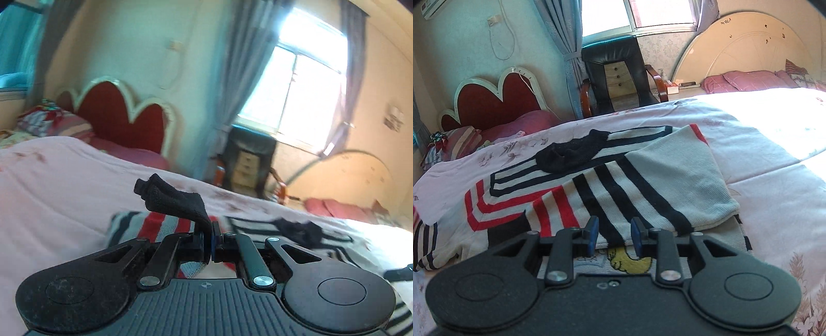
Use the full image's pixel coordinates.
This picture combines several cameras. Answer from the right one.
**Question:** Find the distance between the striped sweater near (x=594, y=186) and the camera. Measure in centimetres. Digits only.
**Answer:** 28.9

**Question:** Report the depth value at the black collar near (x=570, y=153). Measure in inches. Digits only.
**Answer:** 14.0

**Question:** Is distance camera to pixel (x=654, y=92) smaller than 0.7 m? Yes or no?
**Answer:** no

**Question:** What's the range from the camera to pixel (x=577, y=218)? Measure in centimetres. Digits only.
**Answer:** 25.3

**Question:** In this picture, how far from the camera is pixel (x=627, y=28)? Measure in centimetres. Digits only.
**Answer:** 125.6

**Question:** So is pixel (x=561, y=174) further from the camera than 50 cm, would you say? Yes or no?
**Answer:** no

